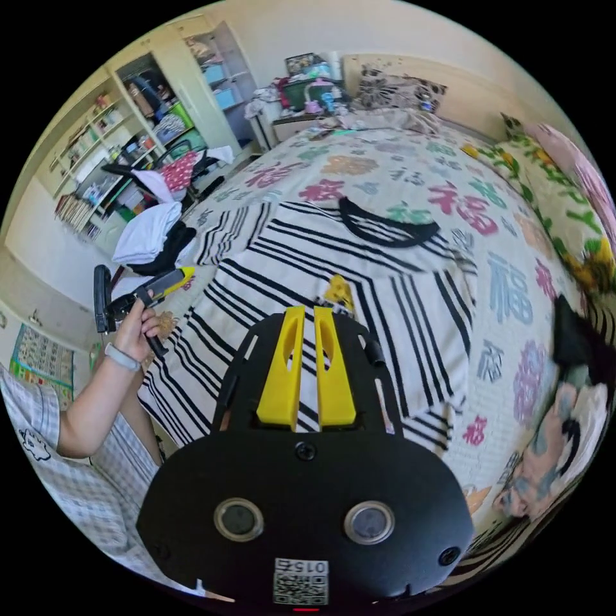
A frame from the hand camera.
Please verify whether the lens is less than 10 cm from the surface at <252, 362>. yes
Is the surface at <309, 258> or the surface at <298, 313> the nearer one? The surface at <298, 313> sits closer.
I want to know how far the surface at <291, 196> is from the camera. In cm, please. Looks like 44.2 cm.
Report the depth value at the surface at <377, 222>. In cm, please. Approximately 33.0 cm.
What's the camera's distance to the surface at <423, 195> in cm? Roughly 35.2 cm from the viewpoint.
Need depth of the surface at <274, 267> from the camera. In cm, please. 34.6 cm from the camera.
